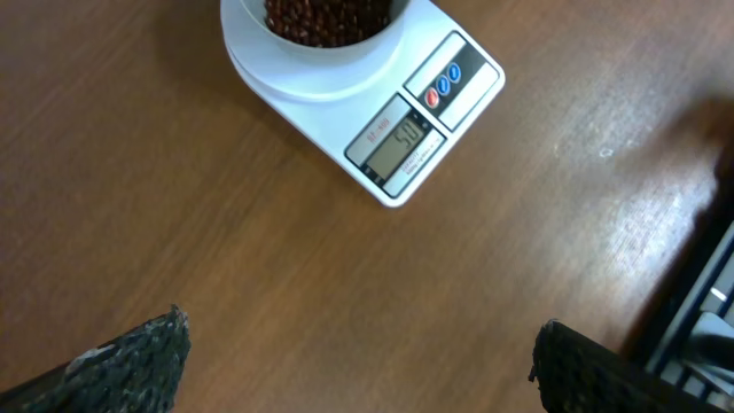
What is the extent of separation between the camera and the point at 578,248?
315mm

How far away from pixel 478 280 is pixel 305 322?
14.5 cm

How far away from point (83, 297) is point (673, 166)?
0.51 m

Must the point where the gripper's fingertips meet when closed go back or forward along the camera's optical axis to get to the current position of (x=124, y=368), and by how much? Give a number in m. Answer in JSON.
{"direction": "back", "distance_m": 0.024}

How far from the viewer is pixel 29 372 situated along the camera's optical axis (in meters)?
0.28

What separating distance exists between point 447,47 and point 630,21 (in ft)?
0.61

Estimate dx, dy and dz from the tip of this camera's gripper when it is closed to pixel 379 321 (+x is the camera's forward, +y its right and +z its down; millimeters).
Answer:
(203, 10, 58)

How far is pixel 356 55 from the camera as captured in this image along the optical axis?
0.850 ft

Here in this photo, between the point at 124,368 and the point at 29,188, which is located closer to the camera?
the point at 124,368

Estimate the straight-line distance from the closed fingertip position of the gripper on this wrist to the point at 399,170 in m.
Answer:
0.21

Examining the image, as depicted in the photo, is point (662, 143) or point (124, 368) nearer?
point (124, 368)

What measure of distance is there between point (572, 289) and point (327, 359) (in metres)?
0.21

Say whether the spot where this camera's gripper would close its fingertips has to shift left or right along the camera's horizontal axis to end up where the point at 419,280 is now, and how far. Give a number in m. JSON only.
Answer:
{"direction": "right", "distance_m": 0.043}

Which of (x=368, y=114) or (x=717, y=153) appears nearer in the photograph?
(x=368, y=114)

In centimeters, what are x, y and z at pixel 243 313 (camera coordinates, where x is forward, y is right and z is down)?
(29.3, -9.8, 8.4)

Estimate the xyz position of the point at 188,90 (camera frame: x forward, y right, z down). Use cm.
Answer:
(31.2, -15.1, -9.9)

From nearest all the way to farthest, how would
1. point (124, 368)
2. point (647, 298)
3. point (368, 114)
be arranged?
point (124, 368), point (368, 114), point (647, 298)

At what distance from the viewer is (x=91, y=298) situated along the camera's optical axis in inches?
11.32

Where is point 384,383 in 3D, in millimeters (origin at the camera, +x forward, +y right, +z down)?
(293, 13, 139)

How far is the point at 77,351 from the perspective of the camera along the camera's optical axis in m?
0.28

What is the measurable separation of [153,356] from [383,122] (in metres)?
0.24

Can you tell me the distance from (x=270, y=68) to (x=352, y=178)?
10.6 cm

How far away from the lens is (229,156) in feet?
1.01

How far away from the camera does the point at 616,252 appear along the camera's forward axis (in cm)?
31.7

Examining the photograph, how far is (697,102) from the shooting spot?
13.30 inches

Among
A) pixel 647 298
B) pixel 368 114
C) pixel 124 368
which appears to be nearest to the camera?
pixel 124 368

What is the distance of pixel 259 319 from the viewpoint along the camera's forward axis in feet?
0.96
